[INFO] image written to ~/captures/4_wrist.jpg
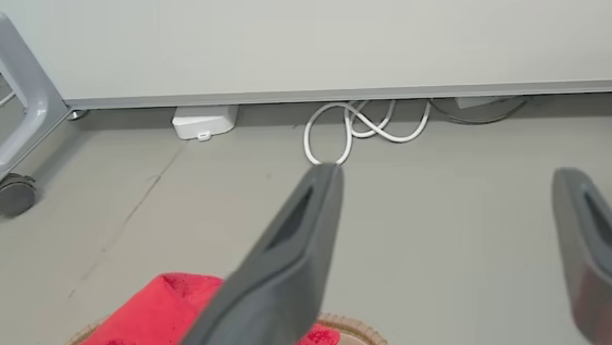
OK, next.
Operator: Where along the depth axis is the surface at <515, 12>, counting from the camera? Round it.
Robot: 0.63 meters.
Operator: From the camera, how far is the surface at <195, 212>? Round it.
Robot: 0.80 meters.
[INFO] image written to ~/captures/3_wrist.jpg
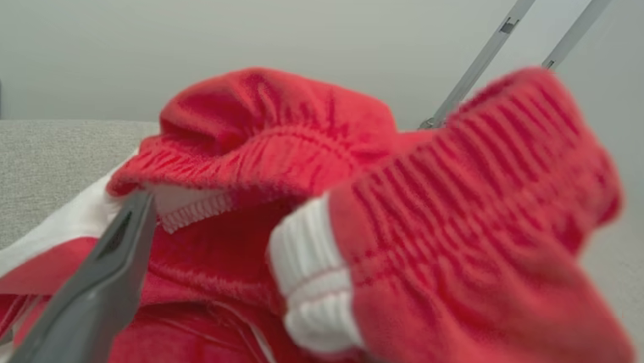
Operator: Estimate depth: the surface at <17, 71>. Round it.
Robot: 0.47 meters.
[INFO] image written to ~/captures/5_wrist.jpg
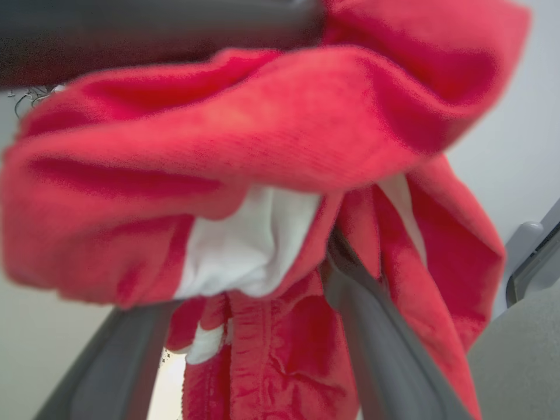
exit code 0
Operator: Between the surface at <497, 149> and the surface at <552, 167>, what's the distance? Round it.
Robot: 0.09 meters.
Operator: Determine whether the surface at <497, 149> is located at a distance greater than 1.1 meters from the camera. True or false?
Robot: False.
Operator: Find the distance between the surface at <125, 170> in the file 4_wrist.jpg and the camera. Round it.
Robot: 0.92 meters.
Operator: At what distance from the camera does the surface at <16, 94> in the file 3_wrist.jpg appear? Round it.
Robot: 0.49 meters.
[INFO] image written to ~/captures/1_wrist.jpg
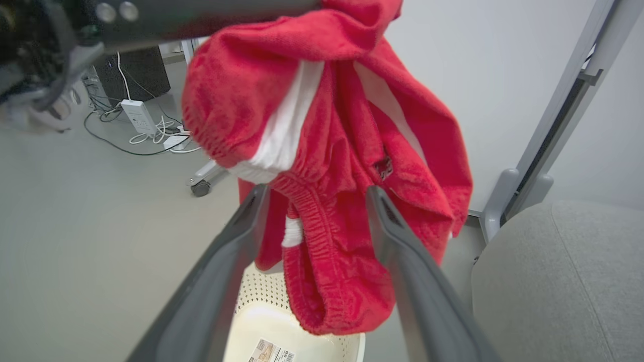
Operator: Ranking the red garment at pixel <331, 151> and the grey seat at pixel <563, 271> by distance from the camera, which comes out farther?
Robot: The grey seat.
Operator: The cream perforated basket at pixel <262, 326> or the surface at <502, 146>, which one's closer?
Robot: The cream perforated basket at pixel <262, 326>.
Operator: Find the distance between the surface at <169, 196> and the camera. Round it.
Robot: 0.88 meters.
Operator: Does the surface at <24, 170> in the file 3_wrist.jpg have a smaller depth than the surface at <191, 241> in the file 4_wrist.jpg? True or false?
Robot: True.
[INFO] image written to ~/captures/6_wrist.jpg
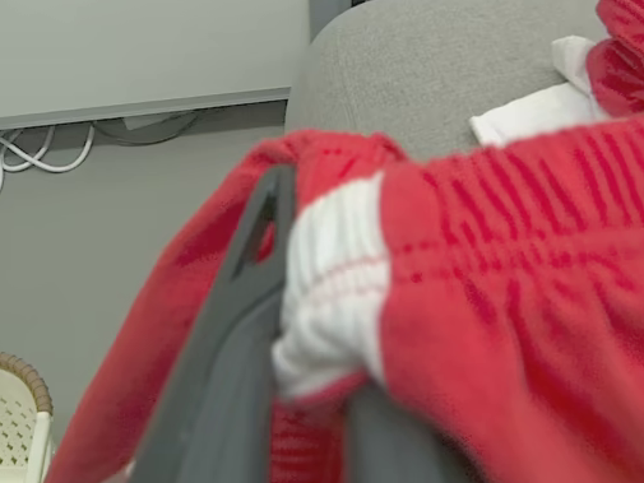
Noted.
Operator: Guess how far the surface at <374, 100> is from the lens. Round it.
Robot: 0.38 meters.
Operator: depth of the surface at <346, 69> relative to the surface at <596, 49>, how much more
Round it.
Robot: 0.10 meters.
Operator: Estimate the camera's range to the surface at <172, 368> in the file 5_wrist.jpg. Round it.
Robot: 0.49 meters.
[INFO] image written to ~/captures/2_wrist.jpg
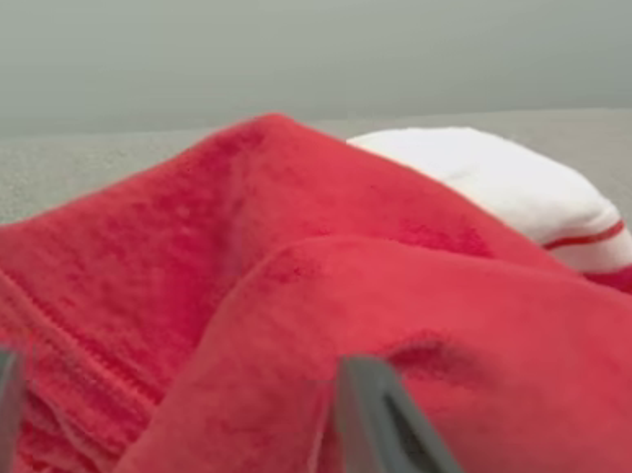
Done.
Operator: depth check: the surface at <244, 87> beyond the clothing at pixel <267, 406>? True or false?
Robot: True.
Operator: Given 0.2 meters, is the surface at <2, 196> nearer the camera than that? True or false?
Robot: False.
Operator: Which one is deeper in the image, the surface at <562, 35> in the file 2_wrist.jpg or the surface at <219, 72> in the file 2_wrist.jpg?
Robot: The surface at <562, 35> in the file 2_wrist.jpg.
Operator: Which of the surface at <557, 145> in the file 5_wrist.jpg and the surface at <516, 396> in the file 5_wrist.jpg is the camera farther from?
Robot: The surface at <557, 145> in the file 5_wrist.jpg.
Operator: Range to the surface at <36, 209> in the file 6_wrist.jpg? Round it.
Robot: 0.79 meters.
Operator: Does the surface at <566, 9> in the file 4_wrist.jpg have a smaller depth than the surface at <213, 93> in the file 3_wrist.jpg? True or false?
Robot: False.
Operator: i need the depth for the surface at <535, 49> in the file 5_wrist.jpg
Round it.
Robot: 0.44 meters.
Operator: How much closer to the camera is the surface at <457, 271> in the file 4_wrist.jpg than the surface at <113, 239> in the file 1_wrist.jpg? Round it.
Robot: 0.12 meters.
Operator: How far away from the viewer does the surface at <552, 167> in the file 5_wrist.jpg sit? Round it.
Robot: 0.52 meters.
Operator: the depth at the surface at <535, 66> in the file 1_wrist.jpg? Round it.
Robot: 0.49 meters.
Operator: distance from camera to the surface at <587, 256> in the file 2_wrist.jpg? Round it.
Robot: 0.24 meters.
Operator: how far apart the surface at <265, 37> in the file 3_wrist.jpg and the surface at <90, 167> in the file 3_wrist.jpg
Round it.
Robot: 0.48 meters.
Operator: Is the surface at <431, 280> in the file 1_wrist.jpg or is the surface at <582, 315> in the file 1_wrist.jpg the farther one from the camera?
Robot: The surface at <582, 315> in the file 1_wrist.jpg.
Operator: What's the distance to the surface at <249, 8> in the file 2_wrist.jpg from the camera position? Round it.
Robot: 0.74 meters.
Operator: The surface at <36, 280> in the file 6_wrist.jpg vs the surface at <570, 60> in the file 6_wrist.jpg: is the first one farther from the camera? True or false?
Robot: True.
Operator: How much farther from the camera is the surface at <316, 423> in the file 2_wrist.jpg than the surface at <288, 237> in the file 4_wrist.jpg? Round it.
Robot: 0.04 meters.
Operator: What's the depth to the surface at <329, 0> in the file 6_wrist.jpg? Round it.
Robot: 0.75 meters.
